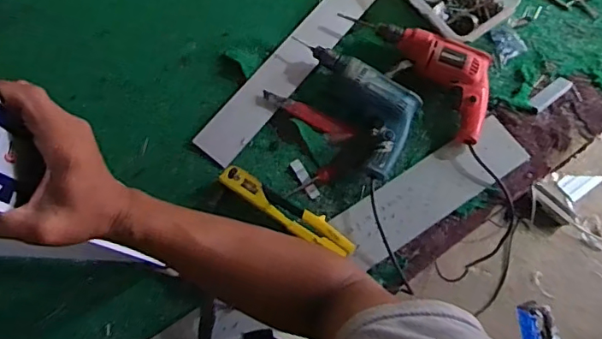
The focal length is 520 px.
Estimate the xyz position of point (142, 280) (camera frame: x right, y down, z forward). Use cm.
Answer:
(-24.5, 17.1, 80.0)

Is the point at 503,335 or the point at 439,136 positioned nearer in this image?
the point at 439,136

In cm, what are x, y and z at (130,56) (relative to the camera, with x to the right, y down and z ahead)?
(-30.8, -20.3, 93.4)

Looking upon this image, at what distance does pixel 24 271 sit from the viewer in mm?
813

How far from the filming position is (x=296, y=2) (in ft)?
3.214

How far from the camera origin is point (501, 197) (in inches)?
34.18

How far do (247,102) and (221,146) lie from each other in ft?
0.306

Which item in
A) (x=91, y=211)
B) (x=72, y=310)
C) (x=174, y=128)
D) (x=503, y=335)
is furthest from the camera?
(x=503, y=335)

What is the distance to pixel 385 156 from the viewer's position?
2.809ft

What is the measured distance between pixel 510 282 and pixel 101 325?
1132 millimetres

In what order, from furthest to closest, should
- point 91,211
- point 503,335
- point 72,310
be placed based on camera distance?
point 503,335 > point 72,310 > point 91,211

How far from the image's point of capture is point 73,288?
0.805 meters

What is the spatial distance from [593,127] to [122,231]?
2.801 feet

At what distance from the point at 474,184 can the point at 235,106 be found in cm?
43.1

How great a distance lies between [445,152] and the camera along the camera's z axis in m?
0.894

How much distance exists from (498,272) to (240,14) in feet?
3.369

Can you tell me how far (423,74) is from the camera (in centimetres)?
91.4

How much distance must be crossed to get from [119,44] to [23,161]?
0.624m

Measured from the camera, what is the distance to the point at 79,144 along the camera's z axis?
1.254ft

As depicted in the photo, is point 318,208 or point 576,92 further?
point 576,92

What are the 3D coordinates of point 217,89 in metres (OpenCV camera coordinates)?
(-0.148, -0.142, 0.918)

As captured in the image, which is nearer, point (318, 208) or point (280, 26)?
point (318, 208)

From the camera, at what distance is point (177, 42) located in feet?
3.083
